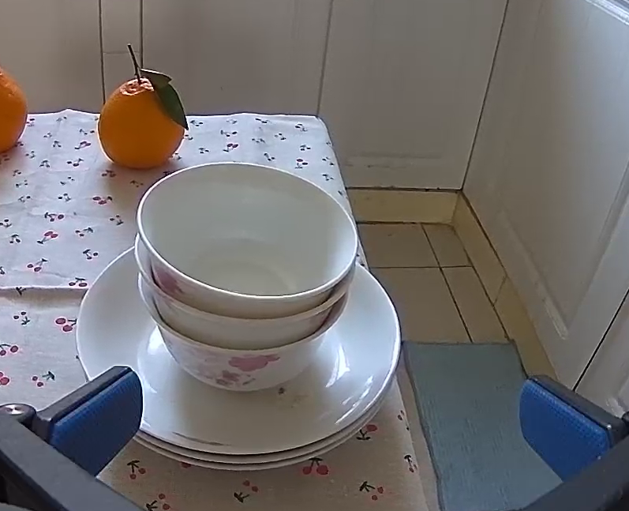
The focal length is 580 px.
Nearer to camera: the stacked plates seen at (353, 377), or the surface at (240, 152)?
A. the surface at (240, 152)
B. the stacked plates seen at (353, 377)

B

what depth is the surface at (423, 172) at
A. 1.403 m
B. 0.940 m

A

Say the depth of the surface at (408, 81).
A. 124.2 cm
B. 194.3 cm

A

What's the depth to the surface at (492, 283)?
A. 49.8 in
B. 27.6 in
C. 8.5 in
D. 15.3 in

A

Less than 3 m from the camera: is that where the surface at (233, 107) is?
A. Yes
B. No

A

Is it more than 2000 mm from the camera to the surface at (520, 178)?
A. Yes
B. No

B

